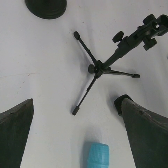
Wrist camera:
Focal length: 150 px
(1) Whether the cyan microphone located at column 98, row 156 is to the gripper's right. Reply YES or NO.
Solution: YES.
